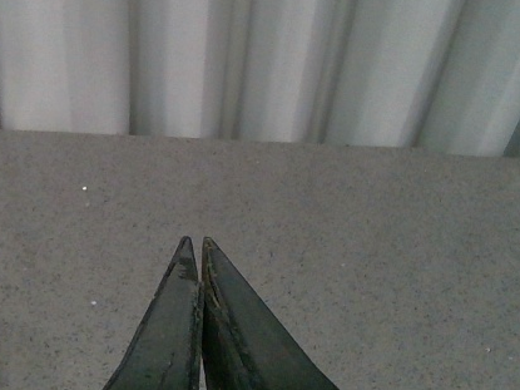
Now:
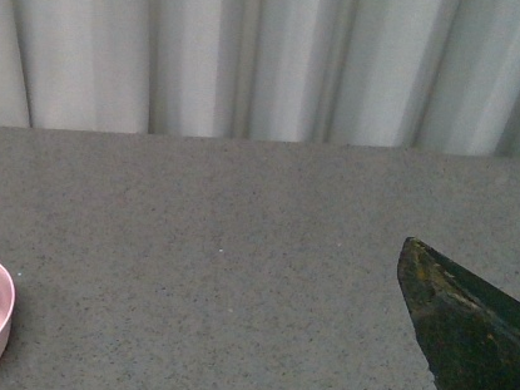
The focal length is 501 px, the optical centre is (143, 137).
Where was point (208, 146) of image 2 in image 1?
[195, 148]
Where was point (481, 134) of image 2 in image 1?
[491, 133]
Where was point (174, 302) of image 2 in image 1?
hidden
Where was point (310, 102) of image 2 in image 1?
[306, 99]
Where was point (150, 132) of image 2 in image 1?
[132, 132]
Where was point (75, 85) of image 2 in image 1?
[47, 83]
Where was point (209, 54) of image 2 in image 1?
[196, 47]
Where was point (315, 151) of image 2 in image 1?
[312, 153]
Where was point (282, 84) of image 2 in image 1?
[276, 80]
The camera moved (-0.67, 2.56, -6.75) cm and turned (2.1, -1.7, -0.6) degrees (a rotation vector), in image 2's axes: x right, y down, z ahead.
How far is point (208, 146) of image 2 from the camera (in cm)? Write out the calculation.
Match in image 1: (195, 148)
Lens distortion: small
Without the rotation = (195, 148) rotated by (-2.1, 1.7, 0.6) degrees = (210, 167)
Shift in y = 167 - 146 = 21 px
Pixels from centre = 167 - 137 = 30 px
Depth = (focal length * move down - pixels from centre * move ahead) / shift = (501 * 2.56 - 30 * (-6.75)) / 21 = (1282.56 - (-202.5)) / 21 = 1485.06 / 21 = 70.7 cm
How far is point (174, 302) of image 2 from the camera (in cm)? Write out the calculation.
Match in image 1: hidden, so can't triangulate
Estimated depth: about 45.9 cm
